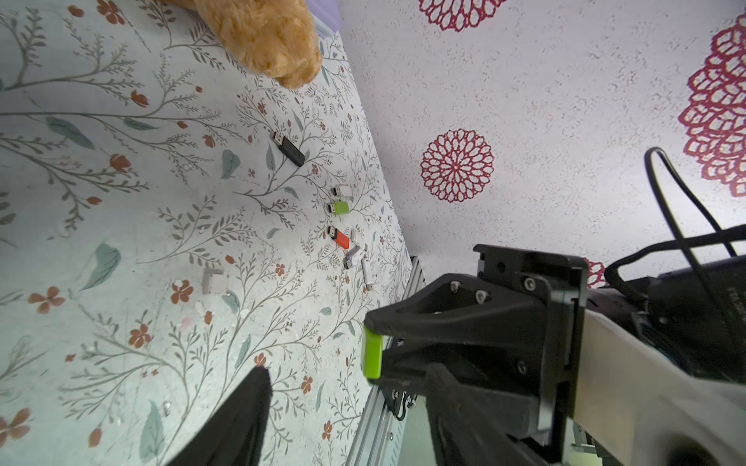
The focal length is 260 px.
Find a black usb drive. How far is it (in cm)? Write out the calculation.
Location: (288, 149)
Opposite edges: (273, 134), (302, 163)
Apparent size = sqrt((302 - 273)^2 + (163 - 134)^2) = 41 px
Real size: about 5.2 cm
Depth = focal length * real size / apparent size = 260 * 5.2 / 41 = 33.0 cm
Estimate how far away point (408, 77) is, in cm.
64.5
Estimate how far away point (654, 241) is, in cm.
59.4
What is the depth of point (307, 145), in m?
0.401
